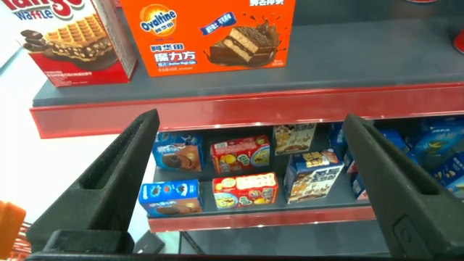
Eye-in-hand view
Measure longest side of the red box near <251, 189>. A rough figure will do.
Answer: ~15 centimeters
Tell which is farther away: the red box near <251, 189> or the chocolate box near <71, 37>.
Answer: the red box
How far would I have to move to get from the red box near <251, 189> to the chocolate box near <71, 37> in a straight line? A rough figure will do.
Answer: ~44 centimeters
